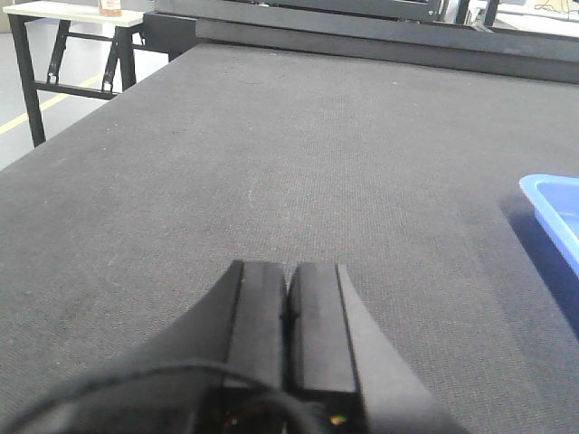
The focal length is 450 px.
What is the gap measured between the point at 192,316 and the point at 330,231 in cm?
29.9

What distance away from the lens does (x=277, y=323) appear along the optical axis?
0.088 m

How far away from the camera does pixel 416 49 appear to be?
3.071ft

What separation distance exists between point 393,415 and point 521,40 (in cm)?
101.5

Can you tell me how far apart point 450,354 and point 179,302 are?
0.170 m

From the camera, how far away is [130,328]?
0.873 ft

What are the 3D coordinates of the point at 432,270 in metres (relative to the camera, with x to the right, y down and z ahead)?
(0.118, 0.056, 0.342)

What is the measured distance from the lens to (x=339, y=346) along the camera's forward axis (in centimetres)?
8.3

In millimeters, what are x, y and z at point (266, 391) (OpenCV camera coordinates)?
(-2, 31, 72)

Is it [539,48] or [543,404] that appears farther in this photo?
[539,48]

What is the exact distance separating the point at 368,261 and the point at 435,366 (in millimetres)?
99

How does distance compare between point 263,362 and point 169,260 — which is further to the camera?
point 169,260

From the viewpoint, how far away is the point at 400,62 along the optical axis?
37.28 inches

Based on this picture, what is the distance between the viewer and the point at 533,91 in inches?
33.34

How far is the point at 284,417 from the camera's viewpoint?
7.0 cm

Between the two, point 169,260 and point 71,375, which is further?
point 169,260

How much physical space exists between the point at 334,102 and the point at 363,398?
663 millimetres

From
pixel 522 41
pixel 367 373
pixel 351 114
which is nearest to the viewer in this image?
pixel 367 373

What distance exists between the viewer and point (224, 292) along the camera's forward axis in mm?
97

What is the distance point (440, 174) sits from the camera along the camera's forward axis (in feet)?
1.635

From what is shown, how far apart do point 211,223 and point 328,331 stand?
0.960ft

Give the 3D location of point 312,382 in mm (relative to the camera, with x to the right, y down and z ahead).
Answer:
(6, 31, 74)

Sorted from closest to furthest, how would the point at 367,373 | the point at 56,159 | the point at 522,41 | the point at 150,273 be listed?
1. the point at 367,373
2. the point at 150,273
3. the point at 56,159
4. the point at 522,41
